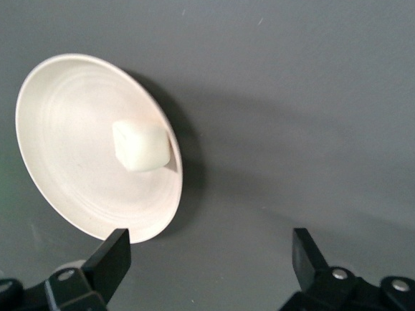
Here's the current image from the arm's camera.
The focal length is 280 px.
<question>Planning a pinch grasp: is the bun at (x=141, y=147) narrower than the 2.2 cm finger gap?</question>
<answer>no</answer>
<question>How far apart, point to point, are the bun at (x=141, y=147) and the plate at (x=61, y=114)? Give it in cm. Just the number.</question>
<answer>11.9</answer>
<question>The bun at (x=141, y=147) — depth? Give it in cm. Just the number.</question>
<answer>24.2</answer>
